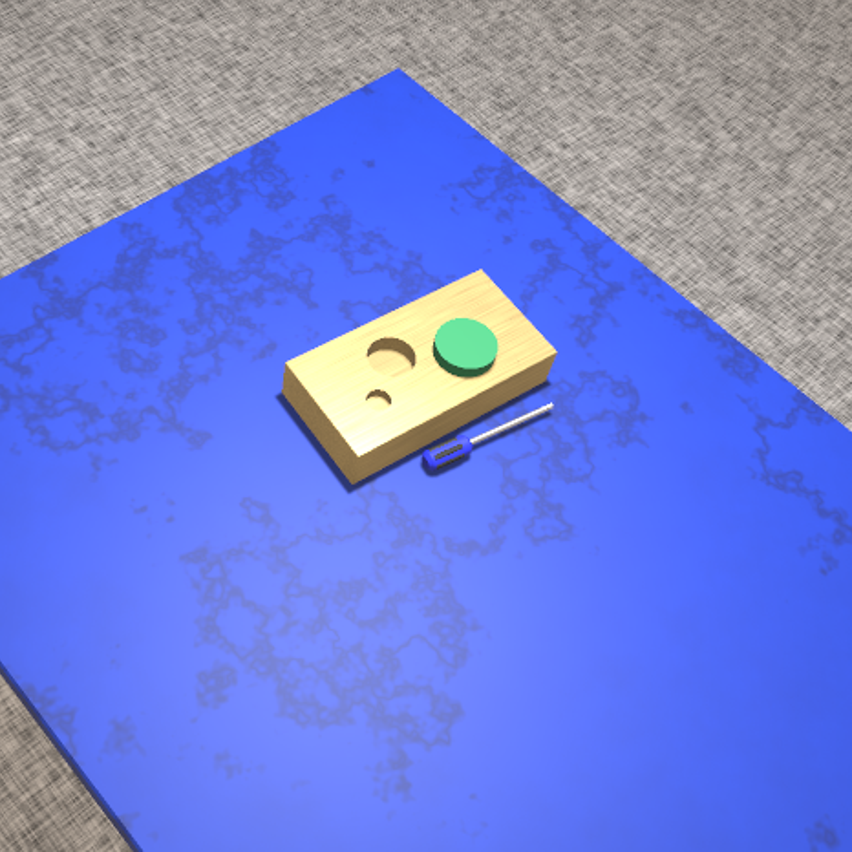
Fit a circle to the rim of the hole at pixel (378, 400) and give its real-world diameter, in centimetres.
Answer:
2.0
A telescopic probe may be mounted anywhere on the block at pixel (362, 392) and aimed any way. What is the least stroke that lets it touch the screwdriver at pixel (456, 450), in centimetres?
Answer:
0.8
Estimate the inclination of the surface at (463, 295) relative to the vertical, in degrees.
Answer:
90
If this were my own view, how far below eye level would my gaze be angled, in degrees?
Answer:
55
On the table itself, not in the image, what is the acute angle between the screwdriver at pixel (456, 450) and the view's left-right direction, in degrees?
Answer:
32
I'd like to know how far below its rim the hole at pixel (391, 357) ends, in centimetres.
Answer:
1.6
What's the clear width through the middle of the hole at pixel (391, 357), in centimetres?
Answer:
3.9
